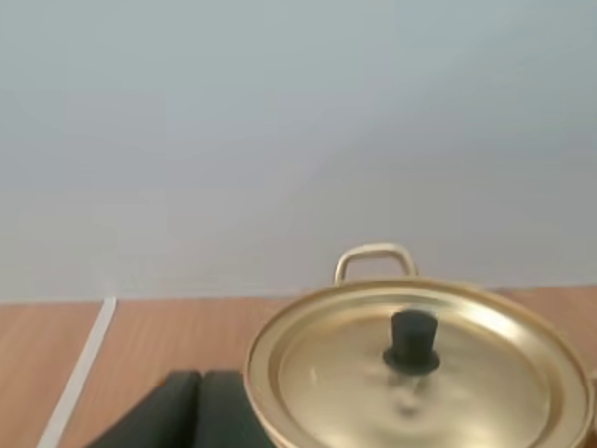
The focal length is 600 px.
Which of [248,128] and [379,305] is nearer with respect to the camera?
[379,305]

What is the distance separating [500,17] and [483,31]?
14mm

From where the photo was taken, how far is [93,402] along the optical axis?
1.279 ft

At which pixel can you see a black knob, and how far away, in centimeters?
(412, 340), 29.1 centimeters

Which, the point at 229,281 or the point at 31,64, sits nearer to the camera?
the point at 31,64

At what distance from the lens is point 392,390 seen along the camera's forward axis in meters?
0.285

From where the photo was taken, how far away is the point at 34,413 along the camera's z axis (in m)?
0.378

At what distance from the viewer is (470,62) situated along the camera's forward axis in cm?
44.6

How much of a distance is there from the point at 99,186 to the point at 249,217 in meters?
0.121

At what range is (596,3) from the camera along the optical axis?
0.433 metres

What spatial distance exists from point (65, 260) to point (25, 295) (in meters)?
0.054

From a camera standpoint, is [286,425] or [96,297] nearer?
[286,425]

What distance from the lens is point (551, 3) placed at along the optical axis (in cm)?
43.1

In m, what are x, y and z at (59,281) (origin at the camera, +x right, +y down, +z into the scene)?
(-0.205, 0.050, 0.506)

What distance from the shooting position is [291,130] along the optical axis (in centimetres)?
46.1

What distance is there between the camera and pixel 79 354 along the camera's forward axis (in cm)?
43.9

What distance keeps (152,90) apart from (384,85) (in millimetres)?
170

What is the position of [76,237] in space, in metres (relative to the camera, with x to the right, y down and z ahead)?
(-0.183, 0.011, 0.489)

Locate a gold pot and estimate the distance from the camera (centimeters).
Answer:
(421, 417), 27.0 centimeters
